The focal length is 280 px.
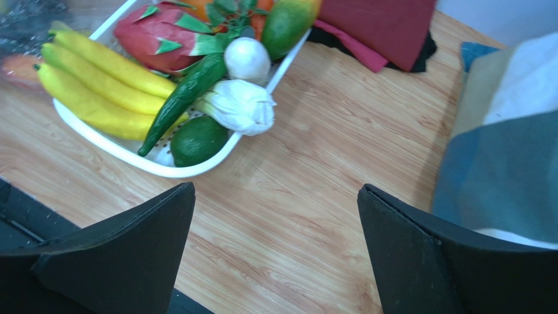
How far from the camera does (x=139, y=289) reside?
9.2 cm

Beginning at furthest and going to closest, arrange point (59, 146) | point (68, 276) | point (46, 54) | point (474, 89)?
point (474, 89) > point (59, 146) > point (46, 54) > point (68, 276)

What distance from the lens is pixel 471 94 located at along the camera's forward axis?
45.4 cm

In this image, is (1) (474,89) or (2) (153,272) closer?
(2) (153,272)

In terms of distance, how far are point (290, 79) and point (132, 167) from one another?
0.29 m

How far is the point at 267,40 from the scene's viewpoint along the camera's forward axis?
36.9 cm

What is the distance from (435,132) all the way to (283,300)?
376 mm

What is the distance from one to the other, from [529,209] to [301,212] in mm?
254

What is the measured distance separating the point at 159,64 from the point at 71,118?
12.9cm

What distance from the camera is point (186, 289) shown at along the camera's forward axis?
360 millimetres

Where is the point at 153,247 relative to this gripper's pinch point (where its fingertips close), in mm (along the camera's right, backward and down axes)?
(-44, 48, 16)

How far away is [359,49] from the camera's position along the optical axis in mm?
498

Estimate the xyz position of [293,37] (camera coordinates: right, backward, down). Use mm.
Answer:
(24, -371, -157)

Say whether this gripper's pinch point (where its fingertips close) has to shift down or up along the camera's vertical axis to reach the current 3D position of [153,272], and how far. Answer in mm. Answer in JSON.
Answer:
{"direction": "down", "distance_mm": 25}

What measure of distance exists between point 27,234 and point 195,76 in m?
0.30

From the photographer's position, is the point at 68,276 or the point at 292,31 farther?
the point at 292,31

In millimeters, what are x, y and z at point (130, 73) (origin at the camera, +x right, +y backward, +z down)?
(-195, -376, -112)

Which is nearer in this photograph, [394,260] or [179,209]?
[394,260]

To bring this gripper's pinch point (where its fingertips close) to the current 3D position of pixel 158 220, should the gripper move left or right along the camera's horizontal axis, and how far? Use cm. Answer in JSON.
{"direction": "left", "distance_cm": 4.4}

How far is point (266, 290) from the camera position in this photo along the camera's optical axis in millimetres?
372

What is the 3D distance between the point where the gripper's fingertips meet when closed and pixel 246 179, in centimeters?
27.3

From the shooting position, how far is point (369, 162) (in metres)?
0.45

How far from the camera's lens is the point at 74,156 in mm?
397

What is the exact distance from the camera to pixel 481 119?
0.39m

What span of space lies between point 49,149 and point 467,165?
57.5 centimetres

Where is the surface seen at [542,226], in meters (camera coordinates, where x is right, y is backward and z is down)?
(0.238, -0.248, 0.063)

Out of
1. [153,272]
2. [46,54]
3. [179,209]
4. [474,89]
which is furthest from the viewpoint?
[474,89]
